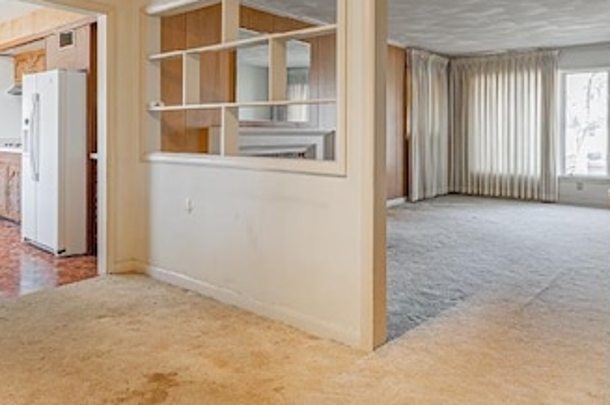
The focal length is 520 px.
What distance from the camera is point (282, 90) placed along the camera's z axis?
3220 millimetres

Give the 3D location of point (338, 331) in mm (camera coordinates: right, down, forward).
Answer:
(158, 666, 2947)

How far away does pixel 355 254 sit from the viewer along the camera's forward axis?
2839 mm

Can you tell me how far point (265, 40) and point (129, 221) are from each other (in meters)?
1.91

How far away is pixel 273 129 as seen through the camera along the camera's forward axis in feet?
17.0

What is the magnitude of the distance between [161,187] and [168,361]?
163 centimetres

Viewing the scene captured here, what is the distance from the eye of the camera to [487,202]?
28.3ft

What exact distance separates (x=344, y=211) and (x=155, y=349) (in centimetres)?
121

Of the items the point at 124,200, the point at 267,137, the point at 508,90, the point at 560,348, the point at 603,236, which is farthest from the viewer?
the point at 508,90

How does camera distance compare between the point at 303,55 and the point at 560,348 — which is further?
the point at 303,55

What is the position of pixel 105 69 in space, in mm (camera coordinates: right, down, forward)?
(-1553, -1026, 3771)

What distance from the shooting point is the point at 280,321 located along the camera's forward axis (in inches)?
126

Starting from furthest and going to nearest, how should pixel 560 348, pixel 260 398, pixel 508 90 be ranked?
pixel 508 90 → pixel 560 348 → pixel 260 398

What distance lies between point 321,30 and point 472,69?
6888mm

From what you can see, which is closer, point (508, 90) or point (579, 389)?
point (579, 389)

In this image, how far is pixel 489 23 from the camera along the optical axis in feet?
20.9

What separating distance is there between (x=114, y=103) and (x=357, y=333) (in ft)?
8.08

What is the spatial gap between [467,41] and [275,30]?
335cm

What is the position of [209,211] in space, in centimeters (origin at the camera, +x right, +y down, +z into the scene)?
(-67, 5, 357)

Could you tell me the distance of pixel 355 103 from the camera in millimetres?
2727

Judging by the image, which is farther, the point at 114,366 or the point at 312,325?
the point at 312,325

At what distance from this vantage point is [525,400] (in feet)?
8.03

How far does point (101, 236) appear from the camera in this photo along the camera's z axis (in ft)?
13.2
